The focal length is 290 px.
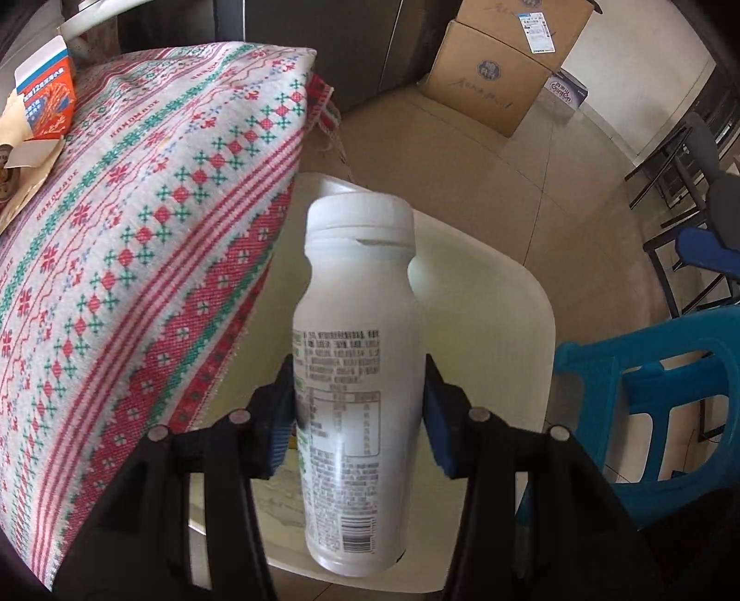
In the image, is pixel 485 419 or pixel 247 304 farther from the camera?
pixel 247 304

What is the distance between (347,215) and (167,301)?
0.254ft

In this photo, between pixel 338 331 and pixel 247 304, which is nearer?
pixel 338 331

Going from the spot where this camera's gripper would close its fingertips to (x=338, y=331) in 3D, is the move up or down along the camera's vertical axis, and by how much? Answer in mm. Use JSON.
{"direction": "up", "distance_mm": 23}

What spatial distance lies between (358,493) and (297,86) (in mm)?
182

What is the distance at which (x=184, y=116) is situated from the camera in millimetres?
105

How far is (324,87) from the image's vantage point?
0.468 feet

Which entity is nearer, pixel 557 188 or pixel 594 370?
pixel 594 370

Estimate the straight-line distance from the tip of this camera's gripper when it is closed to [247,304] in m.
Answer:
0.062

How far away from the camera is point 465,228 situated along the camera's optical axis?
1.737 feet

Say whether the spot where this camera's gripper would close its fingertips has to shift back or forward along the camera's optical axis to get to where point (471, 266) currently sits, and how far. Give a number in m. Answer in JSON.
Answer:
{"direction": "forward", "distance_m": 0.053}

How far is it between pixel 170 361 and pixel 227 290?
0.137 ft

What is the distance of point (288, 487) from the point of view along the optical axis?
18.7cm

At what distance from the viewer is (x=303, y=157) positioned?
0.180 meters

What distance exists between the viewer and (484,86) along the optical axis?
0.619 metres

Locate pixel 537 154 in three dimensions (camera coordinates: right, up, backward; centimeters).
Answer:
(61.7, 46.9, -75.1)

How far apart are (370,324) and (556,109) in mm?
1918

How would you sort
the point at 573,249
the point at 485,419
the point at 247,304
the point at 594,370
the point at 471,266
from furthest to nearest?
the point at 573,249 > the point at 594,370 > the point at 471,266 > the point at 247,304 > the point at 485,419

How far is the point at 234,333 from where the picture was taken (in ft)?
0.429

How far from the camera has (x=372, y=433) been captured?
0.262 feet

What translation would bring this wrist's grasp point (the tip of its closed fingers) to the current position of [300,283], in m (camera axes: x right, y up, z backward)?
(-0.042, 0.041, -0.079)

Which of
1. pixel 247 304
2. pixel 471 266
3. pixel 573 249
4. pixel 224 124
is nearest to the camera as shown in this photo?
pixel 224 124

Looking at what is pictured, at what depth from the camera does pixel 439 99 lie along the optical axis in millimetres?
723

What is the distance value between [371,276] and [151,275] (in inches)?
3.19

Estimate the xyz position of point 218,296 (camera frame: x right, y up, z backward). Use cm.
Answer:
(-6.2, -0.2, -11.6)

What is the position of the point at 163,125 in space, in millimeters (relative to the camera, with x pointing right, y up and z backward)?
(-107, 91, -109)

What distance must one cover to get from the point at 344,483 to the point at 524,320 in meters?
0.166
